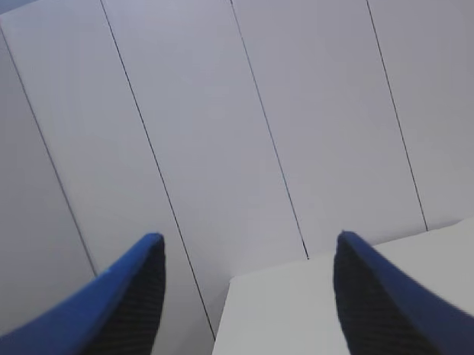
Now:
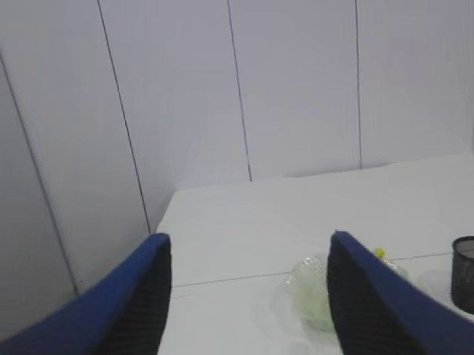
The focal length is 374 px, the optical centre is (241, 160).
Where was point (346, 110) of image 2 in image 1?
[397, 171]
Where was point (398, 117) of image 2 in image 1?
[456, 170]
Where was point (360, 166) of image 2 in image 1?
[426, 229]
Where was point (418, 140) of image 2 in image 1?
out of view
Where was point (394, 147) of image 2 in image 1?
[460, 203]
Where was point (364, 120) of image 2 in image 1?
[419, 178]
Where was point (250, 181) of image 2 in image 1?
[307, 259]
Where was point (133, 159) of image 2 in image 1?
[186, 250]
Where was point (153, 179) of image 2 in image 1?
[207, 268]
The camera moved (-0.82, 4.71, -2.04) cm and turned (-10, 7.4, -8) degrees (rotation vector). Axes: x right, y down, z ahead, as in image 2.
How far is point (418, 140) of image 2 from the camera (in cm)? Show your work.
Same point in image 1: out of view, so can't triangulate
Estimated depth: about 133.3 cm
